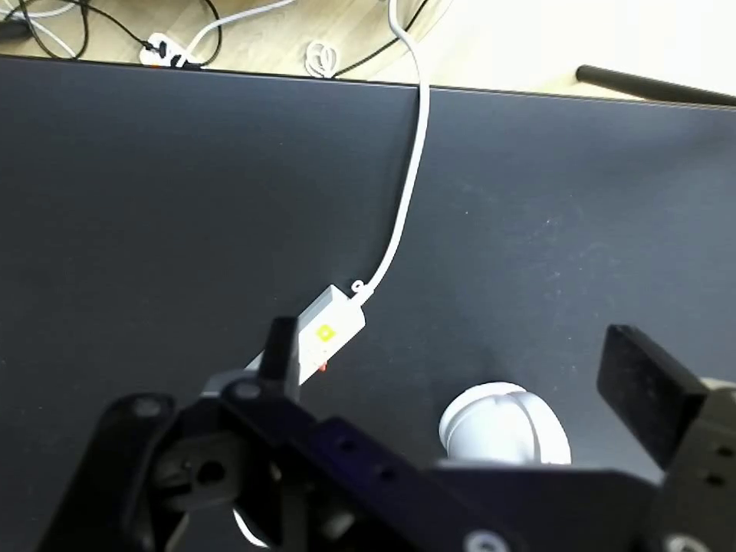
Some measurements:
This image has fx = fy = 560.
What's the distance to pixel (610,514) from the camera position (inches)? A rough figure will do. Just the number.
3
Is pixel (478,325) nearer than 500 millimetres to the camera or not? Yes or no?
No.
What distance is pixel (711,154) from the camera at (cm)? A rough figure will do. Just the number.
65
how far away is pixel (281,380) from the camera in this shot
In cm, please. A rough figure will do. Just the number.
12
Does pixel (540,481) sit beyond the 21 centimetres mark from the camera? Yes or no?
No.
